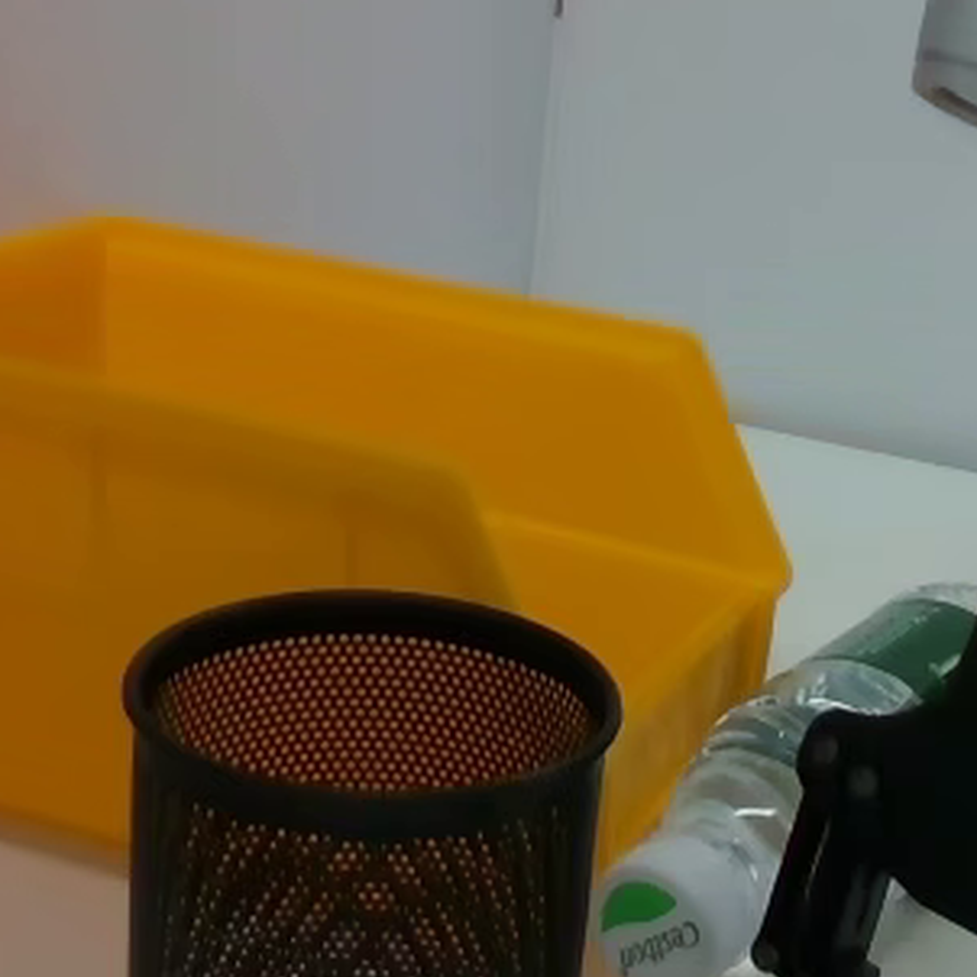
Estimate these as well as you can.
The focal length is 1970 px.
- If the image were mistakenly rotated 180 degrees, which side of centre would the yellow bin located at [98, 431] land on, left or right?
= right
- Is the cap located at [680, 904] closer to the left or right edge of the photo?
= right
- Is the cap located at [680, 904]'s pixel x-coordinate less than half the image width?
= no
